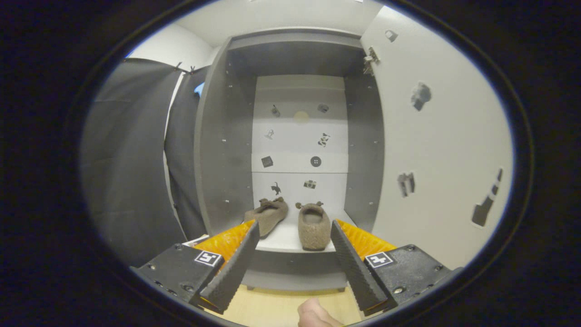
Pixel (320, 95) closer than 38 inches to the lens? Yes
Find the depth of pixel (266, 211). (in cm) That's 36.8 centimetres.
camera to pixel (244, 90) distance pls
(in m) 0.391 metres, roughly.
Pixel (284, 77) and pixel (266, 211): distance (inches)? Around 22.6 inches.
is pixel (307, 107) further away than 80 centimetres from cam No
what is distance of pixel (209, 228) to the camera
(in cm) Looks like 24.5 centimetres.
